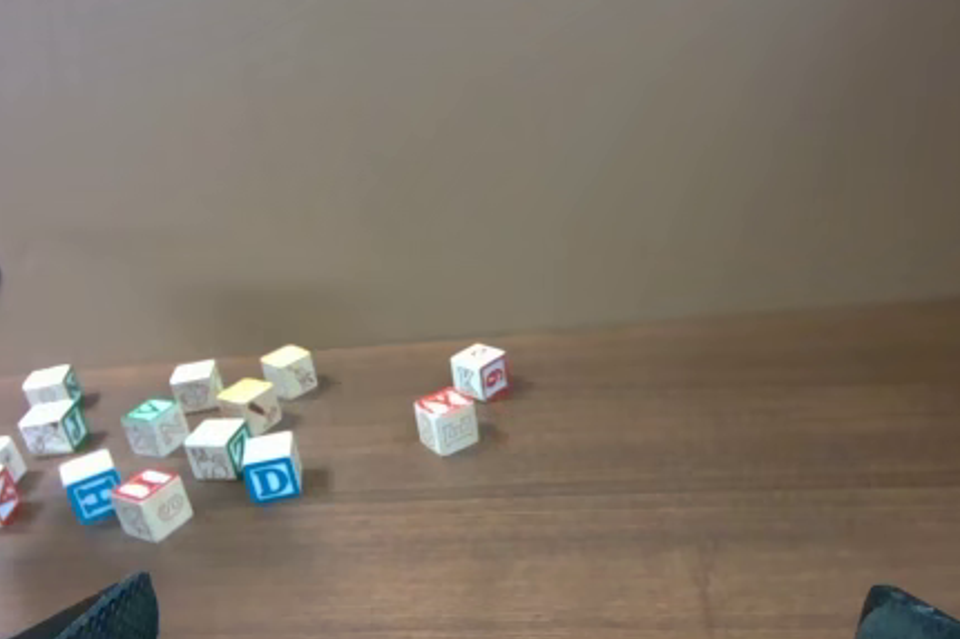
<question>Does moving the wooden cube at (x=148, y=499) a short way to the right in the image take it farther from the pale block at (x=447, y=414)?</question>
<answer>no</answer>
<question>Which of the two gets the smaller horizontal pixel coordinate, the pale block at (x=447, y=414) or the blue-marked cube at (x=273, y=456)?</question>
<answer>the blue-marked cube</answer>
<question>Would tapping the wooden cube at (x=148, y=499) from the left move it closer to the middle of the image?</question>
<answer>yes</answer>
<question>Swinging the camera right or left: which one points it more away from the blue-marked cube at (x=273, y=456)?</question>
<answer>right</answer>
